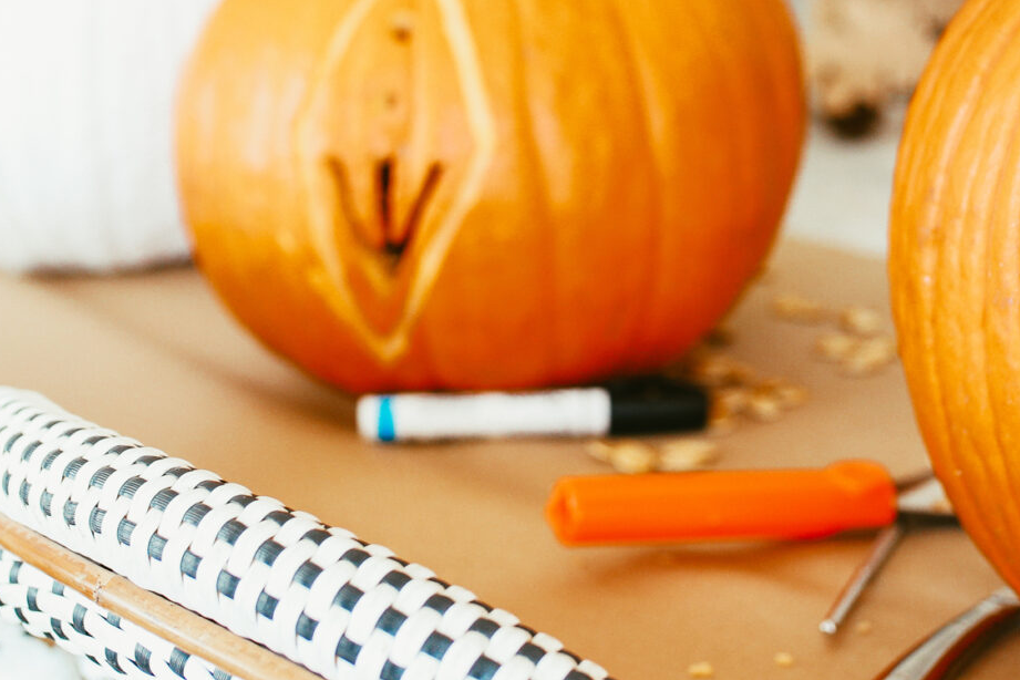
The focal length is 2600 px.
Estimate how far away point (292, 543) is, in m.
0.64
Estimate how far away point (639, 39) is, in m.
0.97
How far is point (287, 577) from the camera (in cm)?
63.0
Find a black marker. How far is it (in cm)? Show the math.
Pixel: (536, 414)
Endpoints: (354, 419), (703, 404)
Size in pixels = √((703 − 354)² + (419 − 404)²) = 349 px
Real size ≈ 12.9 cm
Depth = focal length × real size / size in pixels = 2600 × 12.9 / 349 = 96.1 cm
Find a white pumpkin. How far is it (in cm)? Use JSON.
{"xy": [64, 23], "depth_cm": 112.5}
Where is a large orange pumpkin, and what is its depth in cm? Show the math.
Pixel: (493, 135)
Endpoints: (184, 203), (796, 62)
Size in pixels = √((796 − 184)² + (203 − 62)²) = 628 px
Real size ≈ 23.5 cm
Depth = focal length × real size / size in pixels = 2600 × 23.5 / 628 = 97.3 cm
